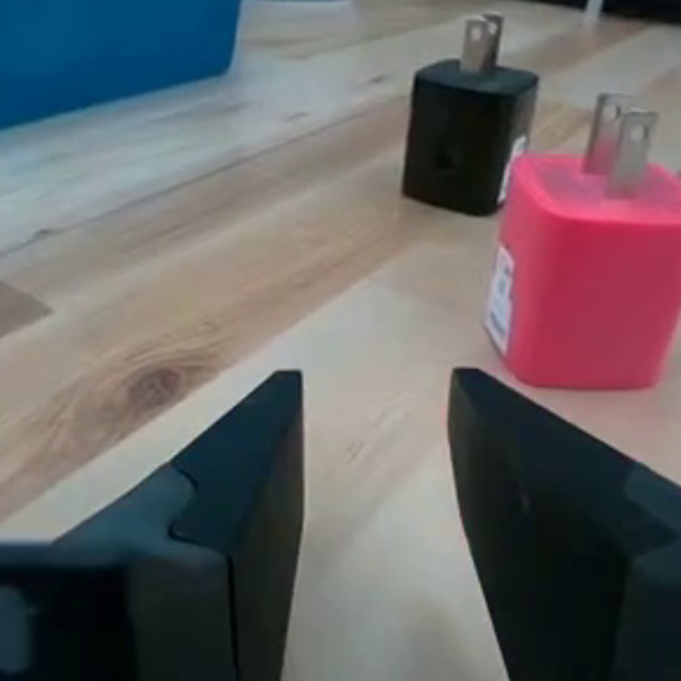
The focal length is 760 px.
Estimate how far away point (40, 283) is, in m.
0.183
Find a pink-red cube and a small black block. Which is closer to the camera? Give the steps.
Pink-red cube: pixel (588, 278), depth ≈ 14.9 cm
Small black block: pixel (469, 131), depth ≈ 22.2 cm
Depths: 14.9 < 22.2
Closer to the camera: pink-red cube
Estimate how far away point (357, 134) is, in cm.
29.0
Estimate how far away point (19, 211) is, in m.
0.214
